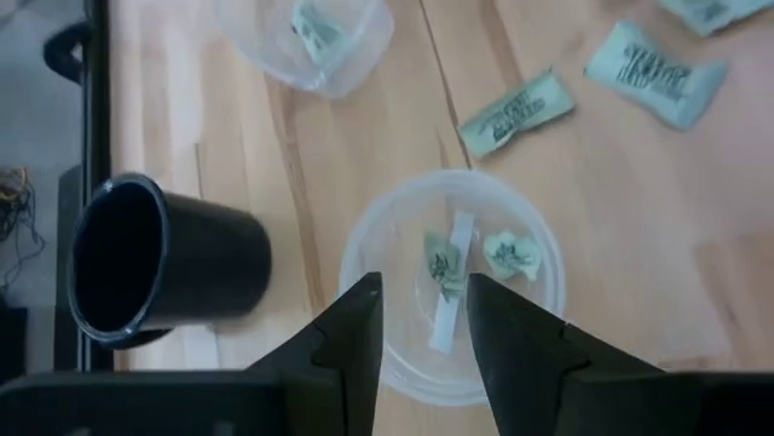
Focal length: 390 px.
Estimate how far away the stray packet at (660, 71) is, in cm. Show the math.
Real size ≈ 5.8 cm
Opposite edges: (607, 40), (710, 101)
Apparent size = √((710 − 607)² + (101 − 40)²) = 120 px
Distance = focal length × real size / apparent size = 390 × 5.8 / 120 = 18.9 cm
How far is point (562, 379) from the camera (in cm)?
5.8
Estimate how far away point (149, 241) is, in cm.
28.3
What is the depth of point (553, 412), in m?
0.061
